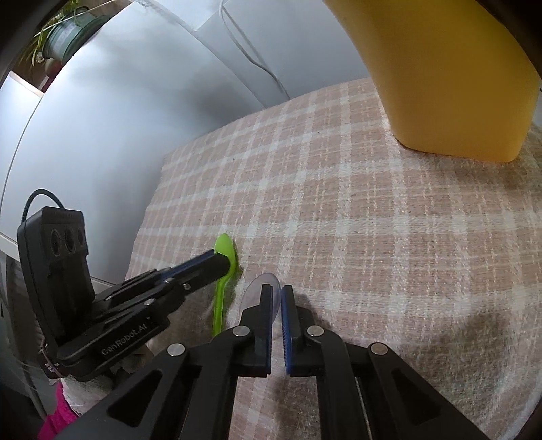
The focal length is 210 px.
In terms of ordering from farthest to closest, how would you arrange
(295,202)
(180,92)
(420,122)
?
1. (180,92)
2. (295,202)
3. (420,122)

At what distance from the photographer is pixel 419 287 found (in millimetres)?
81

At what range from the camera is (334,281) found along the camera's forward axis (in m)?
0.11

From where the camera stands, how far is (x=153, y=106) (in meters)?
0.33

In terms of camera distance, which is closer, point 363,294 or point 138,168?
point 363,294

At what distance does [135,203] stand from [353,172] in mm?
461

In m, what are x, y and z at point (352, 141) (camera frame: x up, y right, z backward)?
(0.069, 0.059, -0.136)

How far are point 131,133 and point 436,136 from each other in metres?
0.49

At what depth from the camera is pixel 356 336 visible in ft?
0.29

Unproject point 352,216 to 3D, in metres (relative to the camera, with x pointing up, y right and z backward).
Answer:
(0.011, 0.047, -0.117)

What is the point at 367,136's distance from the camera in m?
0.13

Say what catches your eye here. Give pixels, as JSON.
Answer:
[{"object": "clear plastic spoon", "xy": [253, 291]}]

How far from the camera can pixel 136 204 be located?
40.3 cm

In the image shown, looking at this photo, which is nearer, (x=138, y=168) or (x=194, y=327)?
(x=194, y=327)

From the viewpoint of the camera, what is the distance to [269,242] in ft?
0.47

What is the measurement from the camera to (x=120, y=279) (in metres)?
0.43

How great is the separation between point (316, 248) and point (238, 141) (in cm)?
17.0

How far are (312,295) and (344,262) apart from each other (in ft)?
0.08
